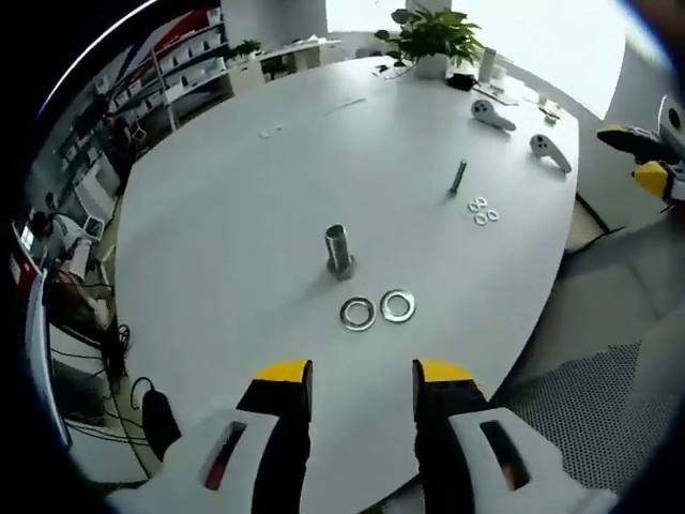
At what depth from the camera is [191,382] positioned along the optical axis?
17.7 cm

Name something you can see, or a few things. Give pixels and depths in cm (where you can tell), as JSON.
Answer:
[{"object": "large white oval table", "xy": [247, 193], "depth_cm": 31.8}, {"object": "potted plant", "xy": [428, 27]}]

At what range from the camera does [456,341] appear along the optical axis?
0.202 m

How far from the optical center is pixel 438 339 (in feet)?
0.671

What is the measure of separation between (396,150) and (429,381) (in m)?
0.372

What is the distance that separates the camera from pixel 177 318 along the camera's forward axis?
0.706 feet

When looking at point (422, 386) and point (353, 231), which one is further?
point (353, 231)

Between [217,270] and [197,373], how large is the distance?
0.132 metres

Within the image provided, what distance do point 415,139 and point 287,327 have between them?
1.267 feet

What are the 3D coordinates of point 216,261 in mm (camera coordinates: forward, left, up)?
(256, 190, -2)

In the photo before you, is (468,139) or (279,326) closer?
(279,326)

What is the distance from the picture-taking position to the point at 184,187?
348mm

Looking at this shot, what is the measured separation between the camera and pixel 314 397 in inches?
7.07

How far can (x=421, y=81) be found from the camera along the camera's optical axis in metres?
0.625

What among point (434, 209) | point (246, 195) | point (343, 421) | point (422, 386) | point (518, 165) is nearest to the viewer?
point (422, 386)

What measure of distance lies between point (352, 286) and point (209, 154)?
1.568 feet

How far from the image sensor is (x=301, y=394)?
0.235 ft

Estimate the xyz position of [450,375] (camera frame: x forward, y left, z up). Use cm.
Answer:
(8.1, -3.7, -4.8)
